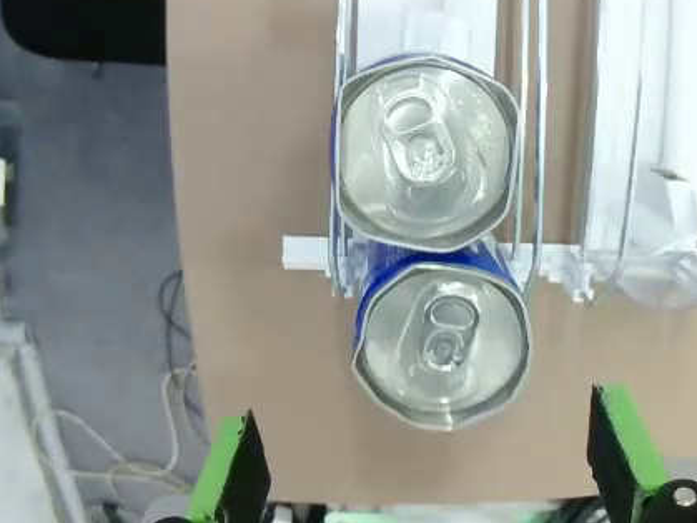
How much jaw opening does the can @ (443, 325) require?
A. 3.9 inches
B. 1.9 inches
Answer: B. 1.9 inches
